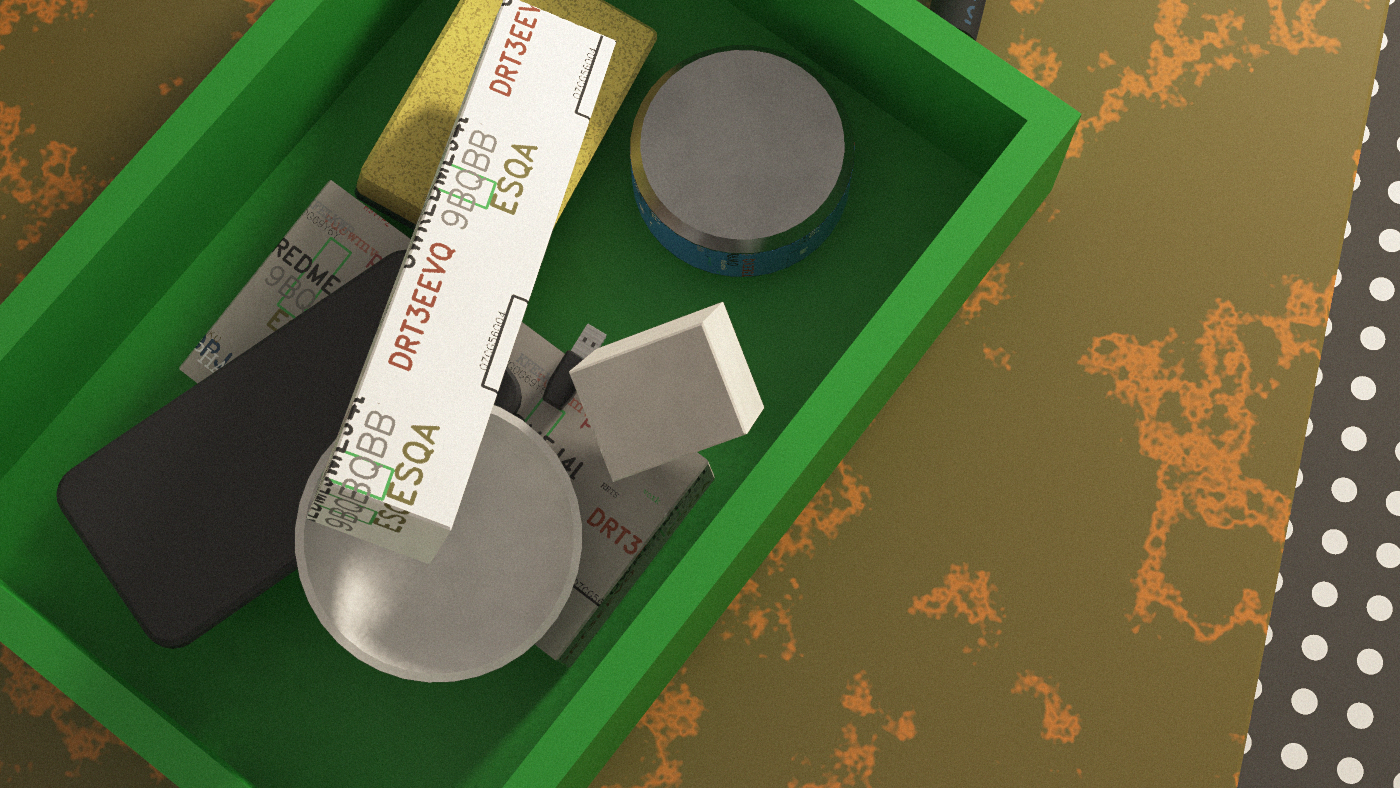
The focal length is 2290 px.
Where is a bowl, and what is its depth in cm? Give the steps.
Pixel: (471, 577)
Edge pixels: (301, 580), (580, 520)
Size in the image = √((580 - 301)² + (580 - 520)²) = 285 px
Physical size ≈ 9.7 cm
Depth = focal length · physical size / size in the image = 2290 · 9.7 / 285 = 77.9 cm
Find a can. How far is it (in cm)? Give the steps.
Pixel: (741, 160)
Edge pixels: (742, 45), (742, 276)
Size in the image = 276 - 45 = 231 px
Physical size ≈ 8.8 cm
Depth = focal length · physical size / size in the image = 2290 · 8.8 / 231 = 87.2 cm
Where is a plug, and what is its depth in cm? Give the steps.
Pixel: (560, 377)
Edge pixels: (551, 404), (596, 329)
Size in the image = √((596 - 551)² + (404 - 329)²) = 87 px
Physical size ≈ 3.1 cm
Depth = focal length · physical size / size in the image = 2290 · 3.1 / 87 = 81.6 cm
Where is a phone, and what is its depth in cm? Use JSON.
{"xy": [229, 468], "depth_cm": 80.6}
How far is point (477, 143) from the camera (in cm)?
79.0
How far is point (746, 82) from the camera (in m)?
0.869
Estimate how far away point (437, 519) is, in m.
0.728
